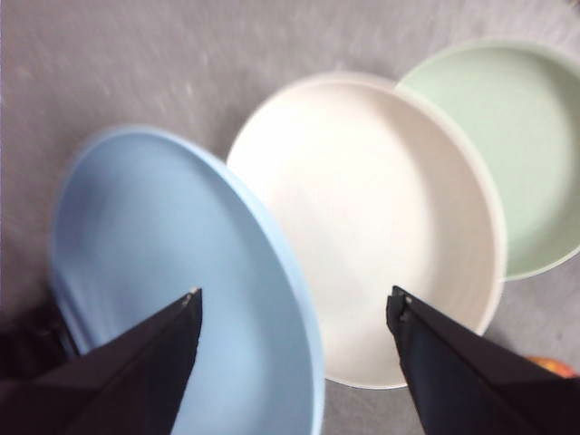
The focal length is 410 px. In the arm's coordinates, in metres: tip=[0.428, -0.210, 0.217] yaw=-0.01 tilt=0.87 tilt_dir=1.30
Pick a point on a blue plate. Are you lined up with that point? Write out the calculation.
Blue plate: at (156, 222)
Spot straight below the gripper: (250, 342)
Error right in the image ≈ -0.053 m
Error up in the image ≈ 0.064 m
Image right, in the arm's axes = (cos(yaw), sin(yaw)) = (cos(-0.01), sin(-0.01)) = (1.000, -0.010)
Image up, in the arm's axes = (-sin(yaw), cos(yaw)) = (0.010, 1.000)
Move = error right * image right + error up * image up = -0.053 * (1.000, -0.010) + 0.064 * (0.010, 1.000) = (-0.052, 0.065) m
Goal = tip + move = (0.428, -0.210) + (-0.052, 0.065) = (0.376, -0.145) m
Distance to move = sqrt((-0.052)^2 + 0.065^2) = 0.083 m
Lined up (within 0.02 m)? 0.083 >= 0.02, so no
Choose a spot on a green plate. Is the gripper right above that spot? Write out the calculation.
Green plate: at (510, 92)
Spot straight below the gripper: (250, 342)
Error right in the image ≈ 0.205 m
Error up in the image ≈ 0.209 m
Image right, in the arm's axes = (cos(yaw), sin(yaw)) = (cos(-0.01), sin(-0.01)) = (1.000, -0.010)
Image up, in the arm's axes = (-sin(yaw), cos(yaw)) = (0.010, 1.000)
Move = error right * image right + error up * image up = 0.205 * (1.000, -0.010) + 0.209 * (0.010, 1.000) = (0.207, 0.207) m
Goal = tip + move = (0.428, -0.210) + (0.207, 0.207) = (0.635, -0.003) m
Distance to move = sqrt(0.207^2 + 0.207^2) = 0.293 m
Lined up (within 0.02 m)? 0.293 >= 0.02, so no
